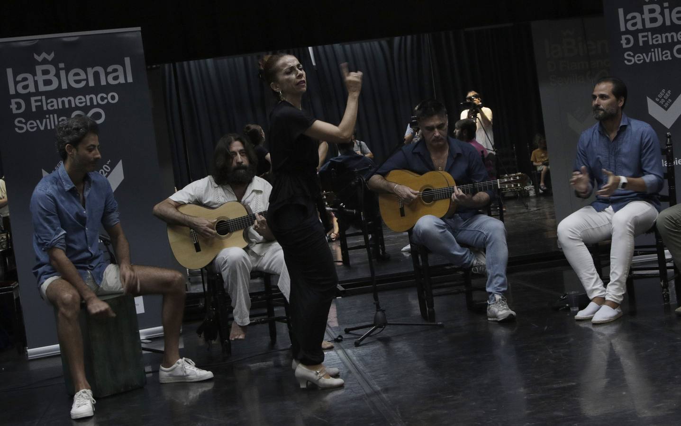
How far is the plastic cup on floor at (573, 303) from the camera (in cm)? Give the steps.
Endpoints: (573, 291), (572, 311)
True size ≈ 12.3 cm
Size in pixels = √((573 − 572)² + (311 − 291)²) = 20 px
Focal length ≈ 740 px
Distance = focal length × true size / size in pixels = 740 × 12.3 / 20 = 455.1 cm
